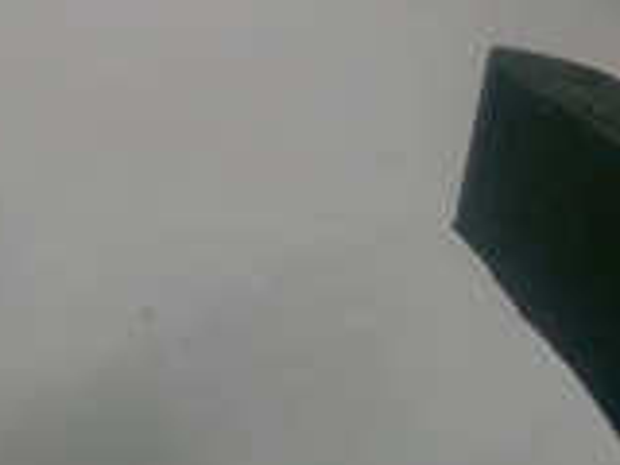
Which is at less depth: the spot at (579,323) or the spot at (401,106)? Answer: the spot at (579,323)
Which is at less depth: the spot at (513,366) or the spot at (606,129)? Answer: the spot at (606,129)
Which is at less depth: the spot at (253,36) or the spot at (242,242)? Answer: the spot at (242,242)
